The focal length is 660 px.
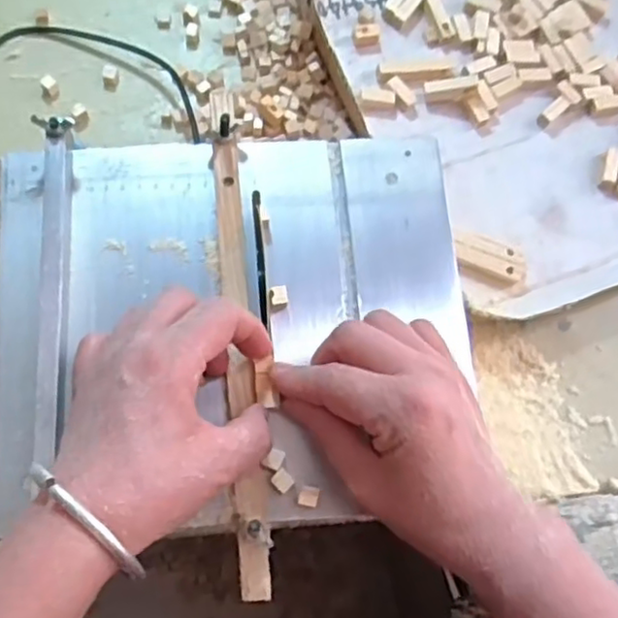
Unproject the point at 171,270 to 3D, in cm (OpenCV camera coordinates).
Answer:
(-8.0, -2.2, 38.0)

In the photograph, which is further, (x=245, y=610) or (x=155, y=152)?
(x=245, y=610)

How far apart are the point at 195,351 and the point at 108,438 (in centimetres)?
5.6

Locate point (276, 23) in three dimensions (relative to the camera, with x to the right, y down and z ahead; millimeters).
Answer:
(-29, -223, 547)

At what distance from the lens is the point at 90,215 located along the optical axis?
385mm

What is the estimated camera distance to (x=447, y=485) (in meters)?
0.290

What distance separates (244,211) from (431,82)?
0.713 ft

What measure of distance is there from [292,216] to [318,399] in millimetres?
128

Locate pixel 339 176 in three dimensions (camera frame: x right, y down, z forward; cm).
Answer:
(1.7, -7.9, 41.5)

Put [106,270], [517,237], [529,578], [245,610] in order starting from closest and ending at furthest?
[529,578] < [106,270] < [517,237] < [245,610]

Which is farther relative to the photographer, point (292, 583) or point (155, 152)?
point (292, 583)

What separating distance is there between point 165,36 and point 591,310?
1.265 ft

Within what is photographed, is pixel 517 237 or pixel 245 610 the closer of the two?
pixel 517 237

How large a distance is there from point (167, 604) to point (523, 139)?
54.7 cm

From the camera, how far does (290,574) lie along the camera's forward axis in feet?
2.242

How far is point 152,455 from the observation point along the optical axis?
0.883ft

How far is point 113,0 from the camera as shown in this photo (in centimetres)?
54.6

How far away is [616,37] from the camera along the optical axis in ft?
1.912

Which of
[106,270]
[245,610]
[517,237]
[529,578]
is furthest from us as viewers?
[245,610]

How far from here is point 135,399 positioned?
27.8cm

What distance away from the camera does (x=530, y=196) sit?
1.707ft

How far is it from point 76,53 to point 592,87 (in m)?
0.400

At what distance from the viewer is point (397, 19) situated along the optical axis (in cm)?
55.0
